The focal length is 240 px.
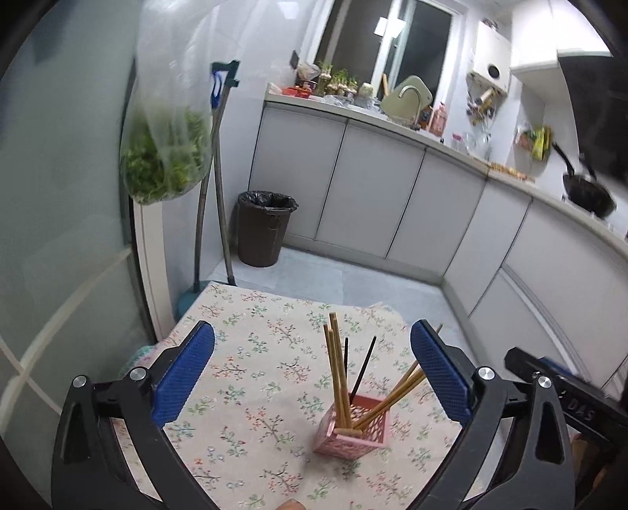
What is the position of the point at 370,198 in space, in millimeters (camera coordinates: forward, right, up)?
(1169, 282, 292)

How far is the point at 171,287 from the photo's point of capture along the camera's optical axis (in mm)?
651

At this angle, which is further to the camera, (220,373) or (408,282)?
(408,282)

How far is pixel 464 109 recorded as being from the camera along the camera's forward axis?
4.233ft

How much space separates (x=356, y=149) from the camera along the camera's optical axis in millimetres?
1058

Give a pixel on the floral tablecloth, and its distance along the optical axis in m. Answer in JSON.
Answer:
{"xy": [251, 373], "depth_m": 0.378}

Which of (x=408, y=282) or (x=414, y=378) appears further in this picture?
(x=408, y=282)

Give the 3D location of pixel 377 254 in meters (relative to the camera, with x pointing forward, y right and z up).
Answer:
(1.318, 0.355, 0.012)

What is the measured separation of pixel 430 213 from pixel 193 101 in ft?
4.069

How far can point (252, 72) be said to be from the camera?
719 mm

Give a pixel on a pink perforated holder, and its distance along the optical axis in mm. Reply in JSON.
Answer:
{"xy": [351, 448], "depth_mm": 241}

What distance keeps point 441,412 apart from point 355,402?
0.239 meters

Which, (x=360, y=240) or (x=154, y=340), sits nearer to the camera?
(x=154, y=340)

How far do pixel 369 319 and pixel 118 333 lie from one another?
0.537 metres

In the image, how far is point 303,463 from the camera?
257 mm

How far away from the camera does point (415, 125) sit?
1.312 meters

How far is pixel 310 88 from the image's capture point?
4.539 ft

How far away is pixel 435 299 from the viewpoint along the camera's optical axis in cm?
125.2

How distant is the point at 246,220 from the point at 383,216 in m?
0.680
